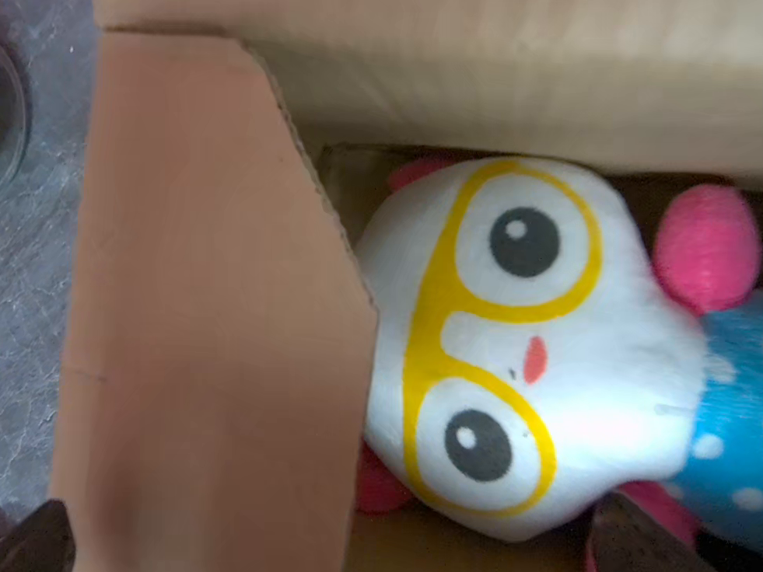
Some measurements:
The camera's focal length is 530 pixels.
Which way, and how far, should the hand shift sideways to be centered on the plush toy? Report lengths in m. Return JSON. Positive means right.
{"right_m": 0.055}
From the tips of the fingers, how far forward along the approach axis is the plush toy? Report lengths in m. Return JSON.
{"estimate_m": 0.058}
